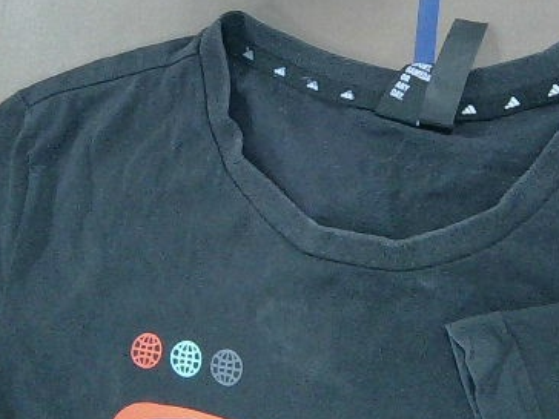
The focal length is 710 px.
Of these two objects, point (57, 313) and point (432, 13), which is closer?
point (432, 13)

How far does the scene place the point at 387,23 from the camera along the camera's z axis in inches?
13.61

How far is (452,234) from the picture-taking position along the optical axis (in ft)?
1.05

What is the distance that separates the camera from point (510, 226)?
1.019ft

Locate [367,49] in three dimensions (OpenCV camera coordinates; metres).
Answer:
(0.044, -0.080, 0.349)

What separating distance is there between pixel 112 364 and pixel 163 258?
62 millimetres

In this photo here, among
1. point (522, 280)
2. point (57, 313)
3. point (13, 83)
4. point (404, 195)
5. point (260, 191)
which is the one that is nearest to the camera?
point (522, 280)

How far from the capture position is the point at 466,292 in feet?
1.04

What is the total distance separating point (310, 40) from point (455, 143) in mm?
94

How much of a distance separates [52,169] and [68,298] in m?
0.07

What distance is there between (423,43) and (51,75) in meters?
0.22

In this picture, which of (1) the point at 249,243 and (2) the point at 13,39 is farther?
(2) the point at 13,39

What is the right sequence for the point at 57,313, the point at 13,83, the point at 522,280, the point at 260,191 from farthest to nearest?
the point at 13,83 > the point at 57,313 > the point at 260,191 > the point at 522,280

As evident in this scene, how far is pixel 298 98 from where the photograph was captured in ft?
1.18

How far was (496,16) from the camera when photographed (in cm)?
32.5

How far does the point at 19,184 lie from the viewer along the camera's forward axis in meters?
0.41

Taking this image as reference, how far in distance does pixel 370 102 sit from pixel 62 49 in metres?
0.20

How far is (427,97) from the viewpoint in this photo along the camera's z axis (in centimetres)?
32.3

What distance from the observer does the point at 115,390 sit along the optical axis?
1.256ft

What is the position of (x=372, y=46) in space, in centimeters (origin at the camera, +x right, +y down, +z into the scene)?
(4.6, -8.1, 34.8)

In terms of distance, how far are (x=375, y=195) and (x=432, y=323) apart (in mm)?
64

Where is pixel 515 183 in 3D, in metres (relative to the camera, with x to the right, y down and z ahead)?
(0.105, -0.012, 0.312)

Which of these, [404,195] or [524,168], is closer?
[524,168]
